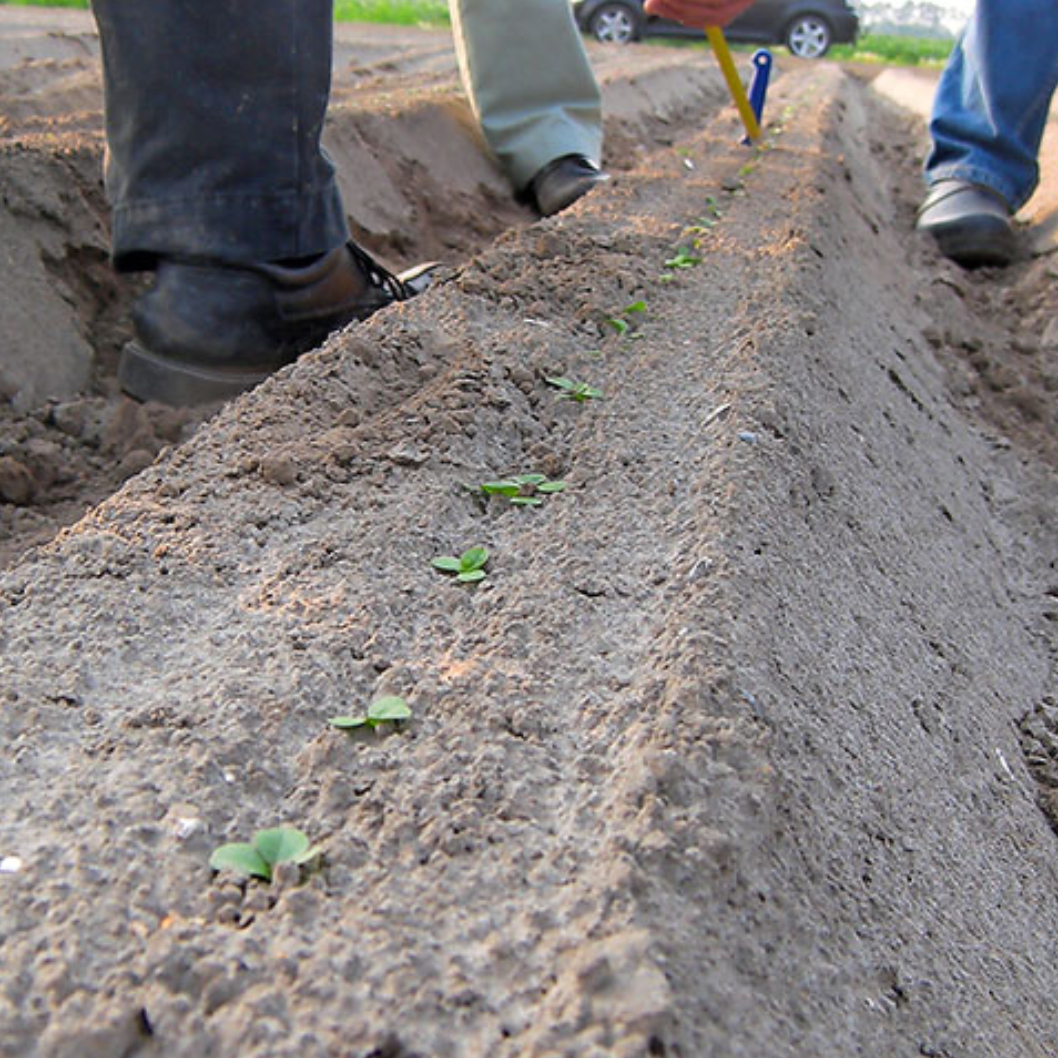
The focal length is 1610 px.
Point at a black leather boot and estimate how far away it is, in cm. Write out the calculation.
Pixel: (247, 320)
Endpoints: (123, 360), (438, 269)
Apparent size = sqrt((438 - 123)^2 + (360 - 269)^2) = 328 px
Actual size ≈ 24.6 cm
Depth = focal length * actual size / apparent size = 1610 * 24.6 / 328 = 120.8 cm
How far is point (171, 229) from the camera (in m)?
1.174
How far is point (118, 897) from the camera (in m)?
0.685
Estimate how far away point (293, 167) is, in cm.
116.7
